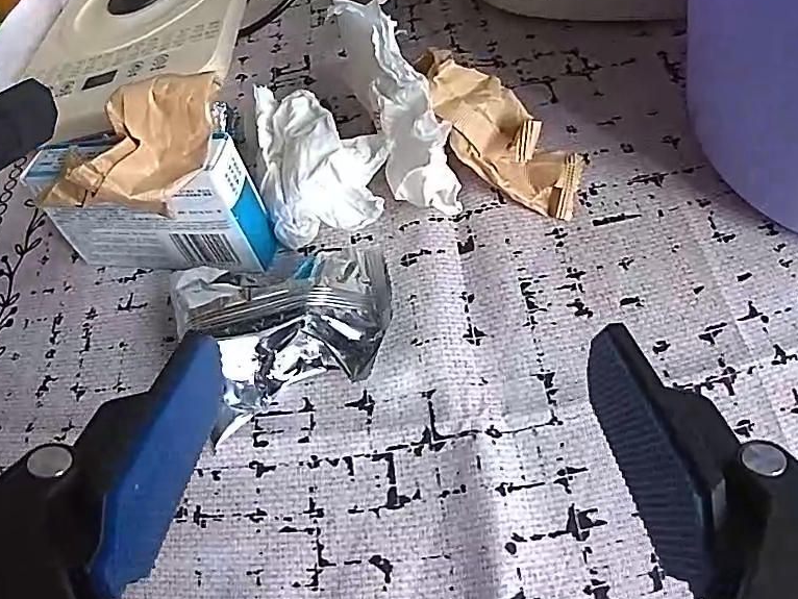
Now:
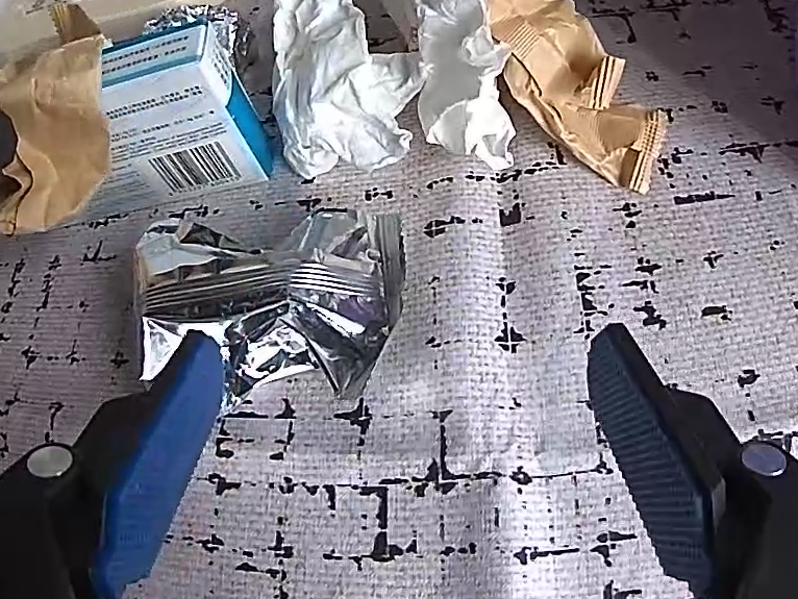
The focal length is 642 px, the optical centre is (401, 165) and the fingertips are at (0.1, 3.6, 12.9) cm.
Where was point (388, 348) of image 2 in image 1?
[382, 351]
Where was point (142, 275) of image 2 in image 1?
[183, 310]
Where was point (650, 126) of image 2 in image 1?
[569, 167]
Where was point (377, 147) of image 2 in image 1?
[355, 213]
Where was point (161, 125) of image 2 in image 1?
[176, 211]
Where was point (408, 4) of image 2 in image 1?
[370, 94]
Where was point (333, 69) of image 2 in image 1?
[314, 155]
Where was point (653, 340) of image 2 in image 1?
[583, 326]
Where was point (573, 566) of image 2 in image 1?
[542, 495]
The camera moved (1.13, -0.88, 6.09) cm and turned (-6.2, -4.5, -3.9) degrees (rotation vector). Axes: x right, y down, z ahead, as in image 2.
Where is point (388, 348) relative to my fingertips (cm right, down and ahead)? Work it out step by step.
In image 1: (382, 351)
Lens distortion: small
Without the rotation = (382, 351) rotated by (6.2, 4.5, 3.9) degrees = (422, 278)
Disparity in y = 278 - 348 = -70 px
Pixels from centre = 278 - 165 = 113 px
Depth = (focal length * move down - pixels from centre * move ahead) / disparity = (642 * (-0.88) - 113 * 6.09) / (-70) = (-564.96 - 688.17) / (-70) = -1253.13 / (-70) = 17.9 cm
Right of the camera = (x - centre x) * depth / focal length = (388 - 401) * 17.9 / 642 = -0.4 cm
Down from the camera = (y - centre y) * depth / focal length = (348 - 165) * 17.9 / 642 = 5.1 cm
From the fingertips = (right, down, depth) - fingertips = (-0.4, 5.1, 17.9) - (0.1, 3.6, 12.9) = (-0.5, 1.5, 5.0) cm
Between the fingers? no
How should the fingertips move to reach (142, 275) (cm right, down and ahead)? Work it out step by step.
In image 1: (183, 310)
Lens distortion: large, but it mostly cancels out here
Without the rotation = (183, 310) rotated by (6.2, 4.5, 3.9) degrees = (234, 223)
Disparity in x = 234 - 142 = 92 px
Pixels from centre = 234 - 401 = -167 px
Depth = (focal length * move right - pixels from centre * move ahead) / disparity = (642 * 1.13 - (-167) * 6.09) / 92 = (725.46 - (-1017.03)) / 92 = 1742.49 / 92 = 18.9 cm
Right of the camera ~ -8.2 cm
Down from the camera ~ 3.5 cm
From the fingertips = (right, down, depth) - fingertips = (-8.2, 3.5, 18.9) - (0.1, 3.6, 12.9) = (-8.3, -0.1, 6.0) cm
Between the fingers? no
